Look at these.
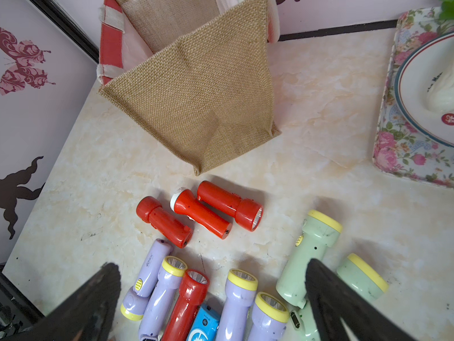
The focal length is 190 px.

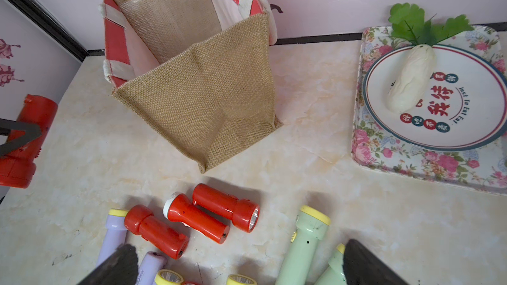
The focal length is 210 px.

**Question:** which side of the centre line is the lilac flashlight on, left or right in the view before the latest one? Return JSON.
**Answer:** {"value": "left"}

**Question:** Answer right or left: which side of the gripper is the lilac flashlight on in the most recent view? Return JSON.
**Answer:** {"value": "left"}

